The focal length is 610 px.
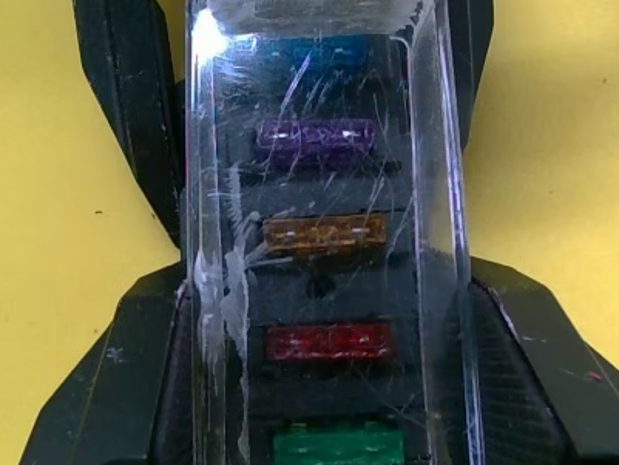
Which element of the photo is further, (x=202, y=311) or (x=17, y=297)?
(x=17, y=297)

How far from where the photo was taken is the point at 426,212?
0.090m

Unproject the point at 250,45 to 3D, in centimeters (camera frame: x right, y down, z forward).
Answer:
(-0.9, -3.0, 9.6)

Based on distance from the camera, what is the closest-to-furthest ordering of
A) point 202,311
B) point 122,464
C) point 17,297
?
point 122,464
point 202,311
point 17,297

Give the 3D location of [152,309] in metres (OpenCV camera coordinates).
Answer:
(-0.020, 0.010, 0.075)

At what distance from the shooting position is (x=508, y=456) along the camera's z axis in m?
0.072

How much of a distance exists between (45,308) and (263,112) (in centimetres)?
6.9

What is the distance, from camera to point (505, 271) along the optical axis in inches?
3.52

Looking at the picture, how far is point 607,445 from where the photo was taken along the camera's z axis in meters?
0.061

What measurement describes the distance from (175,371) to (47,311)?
0.236 feet

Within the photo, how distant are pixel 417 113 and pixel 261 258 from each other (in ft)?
0.106

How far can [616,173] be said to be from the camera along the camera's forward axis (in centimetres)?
13.5

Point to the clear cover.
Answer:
(323, 271)

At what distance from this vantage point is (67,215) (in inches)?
5.08

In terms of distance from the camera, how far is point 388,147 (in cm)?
9.2

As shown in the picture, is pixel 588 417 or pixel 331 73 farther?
pixel 331 73

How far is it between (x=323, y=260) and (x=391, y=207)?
0.042 ft

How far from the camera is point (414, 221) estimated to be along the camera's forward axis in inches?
3.57
